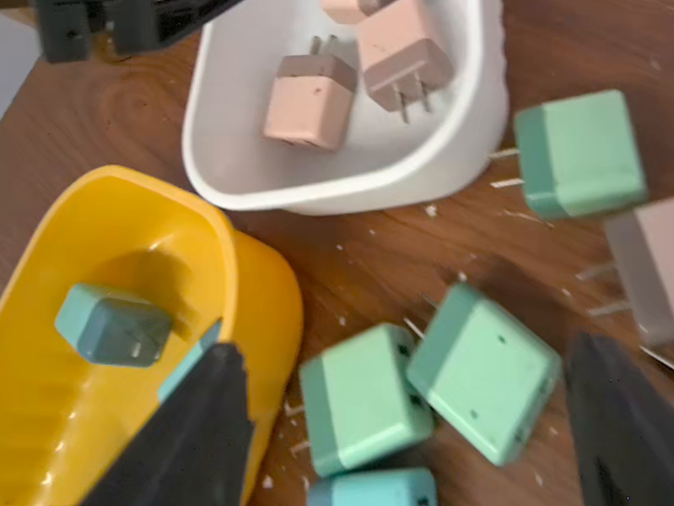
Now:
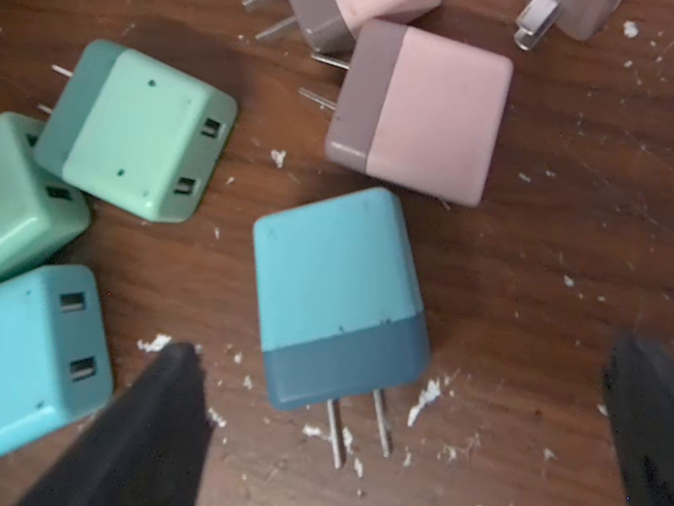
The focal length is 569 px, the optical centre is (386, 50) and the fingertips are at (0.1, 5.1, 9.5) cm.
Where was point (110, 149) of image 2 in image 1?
[467, 389]
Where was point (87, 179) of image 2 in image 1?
[446, 408]
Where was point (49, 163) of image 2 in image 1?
[417, 382]
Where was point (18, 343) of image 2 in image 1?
out of view
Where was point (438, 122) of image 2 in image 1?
out of view
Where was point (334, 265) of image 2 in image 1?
out of view
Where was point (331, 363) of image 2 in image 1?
out of view
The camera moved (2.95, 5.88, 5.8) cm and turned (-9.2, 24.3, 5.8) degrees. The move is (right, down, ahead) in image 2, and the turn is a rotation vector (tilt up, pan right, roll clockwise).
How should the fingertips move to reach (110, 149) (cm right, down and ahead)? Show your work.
Match in image 1: (467, 389)
Lens distortion: small
With the camera's turn undone = (467, 389) rotated by (9.2, -24.3, -5.8) degrees = (252, 282)
Shift in x = 252 - 110 = 142 px
Pixels from centre = 252 - 386 = -134 px
Depth = (focal length * move right - pixels from centre * move ahead) / shift = (569 * 2.95 - (-134) * 5.8) / 142 = (1678.55 - (-777.2)) / 142 = 2455.75 / 142 = 17.3 cm
Right of the camera ~ -8.4 cm
Down from the camera ~ 2.8 cm
Offset = (right, down, depth) - fingertips = (-8.4, 2.8, 17.3) - (0.1, 5.1, 9.5) = (-8.5, -2.3, 7.8) cm
Would the fingertips close on that exact spot? no
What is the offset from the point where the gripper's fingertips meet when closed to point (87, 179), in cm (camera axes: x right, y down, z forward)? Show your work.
Match in image 1: (446, 408)
Lens distortion: small
With the camera's turn undone = (446, 408) rotated by (9.2, -24.3, -5.8) degrees = (234, 304)
Shift in x = 234 - 87 = 147 px
Pixels from centre = 234 - 386 = -152 px
Depth = (focal length * move right - pixels from centre * move ahead) / shift = (569 * 2.95 - (-152) * 5.8) / 147 = (1678.55 - (-881.6)) / 147 = 2560.15 / 147 = 17.4 cm
Right of the camera ~ -9.2 cm
Down from the camera ~ 3.7 cm
Offset = (right, down, depth) - fingertips = (-9.2, 3.7, 17.4) - (0.1, 5.1, 9.5) = (-9.3, -1.4, 7.9) cm
Would the fingertips close on that exact spot? no
